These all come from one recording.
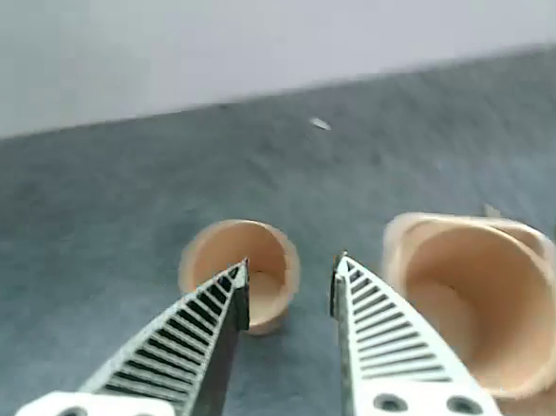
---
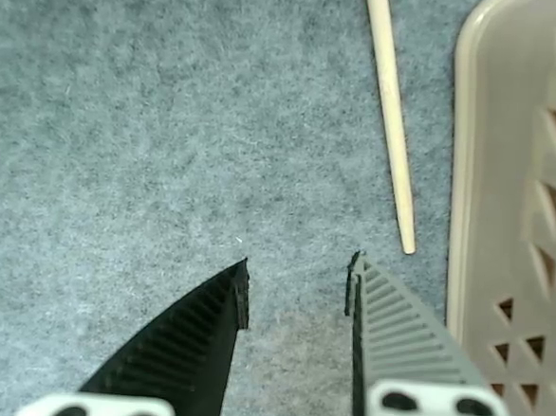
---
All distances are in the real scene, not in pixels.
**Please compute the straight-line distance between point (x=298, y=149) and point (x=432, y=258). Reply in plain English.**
I get 64 mm.

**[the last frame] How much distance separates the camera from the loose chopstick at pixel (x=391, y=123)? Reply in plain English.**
I'd estimate 137 mm.

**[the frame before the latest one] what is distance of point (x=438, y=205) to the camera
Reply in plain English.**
Close to 399 mm.

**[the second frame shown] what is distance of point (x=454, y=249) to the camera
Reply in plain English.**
Roughly 152 mm.

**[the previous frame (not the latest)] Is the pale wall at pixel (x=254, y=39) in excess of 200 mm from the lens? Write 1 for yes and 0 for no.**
1

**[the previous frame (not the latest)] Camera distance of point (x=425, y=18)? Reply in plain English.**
Approximately 418 mm.

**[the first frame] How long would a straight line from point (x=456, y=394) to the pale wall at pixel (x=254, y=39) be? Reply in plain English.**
~394 mm

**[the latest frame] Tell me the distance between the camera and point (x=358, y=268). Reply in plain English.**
Depth: 122 mm.

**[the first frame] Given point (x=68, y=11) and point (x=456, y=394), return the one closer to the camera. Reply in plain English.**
Closer: point (x=456, y=394)

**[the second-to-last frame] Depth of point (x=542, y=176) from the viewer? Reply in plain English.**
The depth is 404 mm.

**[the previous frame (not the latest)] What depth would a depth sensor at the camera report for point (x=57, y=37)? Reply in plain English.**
It's roughly 384 mm from the lens.

